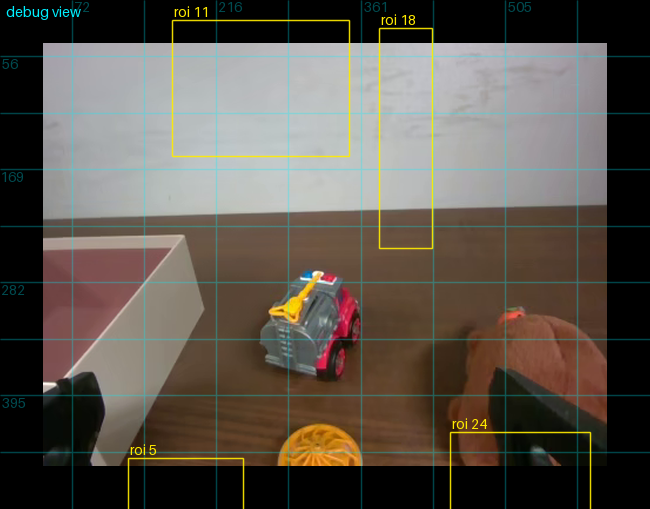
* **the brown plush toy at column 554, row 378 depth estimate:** 22 centimeters
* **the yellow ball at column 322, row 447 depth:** 24 centimeters
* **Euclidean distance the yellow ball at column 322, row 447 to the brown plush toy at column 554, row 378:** 14 centimeters
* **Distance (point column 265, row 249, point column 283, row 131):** 19 centimeters
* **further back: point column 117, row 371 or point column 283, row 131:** point column 283, row 131
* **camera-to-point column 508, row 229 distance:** 54 centimeters
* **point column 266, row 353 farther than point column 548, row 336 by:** 11 centimeters
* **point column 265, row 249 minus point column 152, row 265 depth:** 13 centimeters
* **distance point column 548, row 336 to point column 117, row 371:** 28 centimeters
